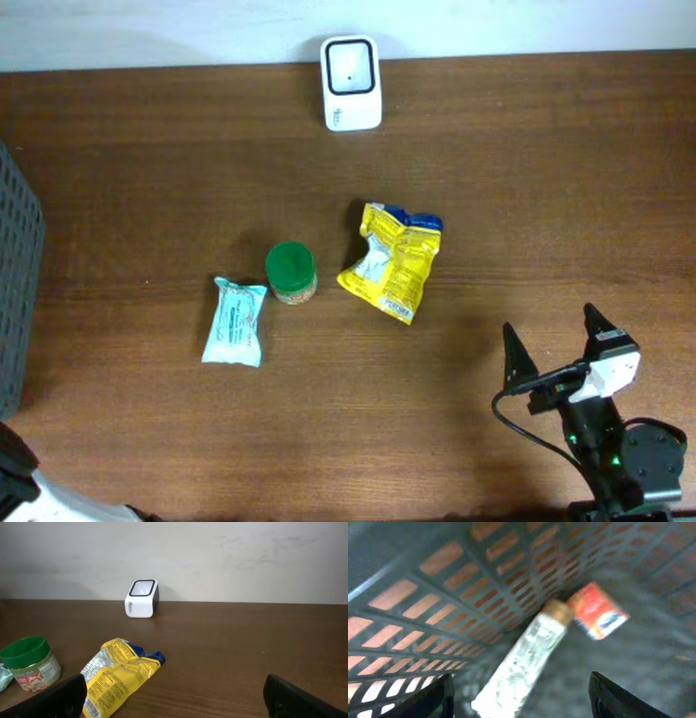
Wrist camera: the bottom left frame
Q1. Where is the yellow packet at (121, 677) left-right relative to the gripper fingers, and how far?
(1) right: 8.7cm
(2) left: 8.7cm
A1. 2

Q2. How far would the fingers have to move in a straight line to touch the green lid at (30, 663)?
(1) 66.0cm
(2) 31.5cm
(3) 138.4cm
(4) 290.2cm
A2. 2

Q3. how far do I still have to push forward to be even with the yellow packet at (121, 677)
(1) 16.0cm
(2) 29.2cm
(3) 8.8cm
A3. 1

